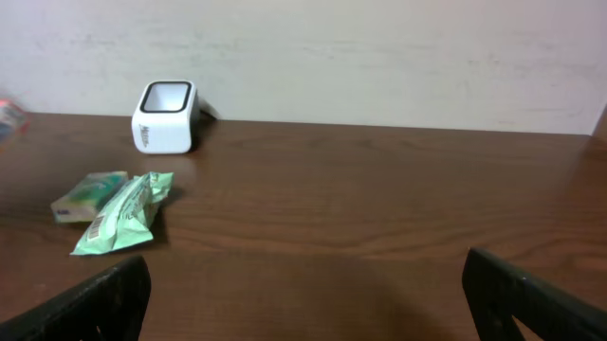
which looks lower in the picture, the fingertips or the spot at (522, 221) The fingertips.
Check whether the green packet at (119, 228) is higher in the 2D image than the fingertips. Yes.
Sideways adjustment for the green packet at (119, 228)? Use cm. 17.8 left
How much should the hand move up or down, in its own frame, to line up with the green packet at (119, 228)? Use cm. 10.5 down
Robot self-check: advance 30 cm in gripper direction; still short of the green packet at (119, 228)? No.
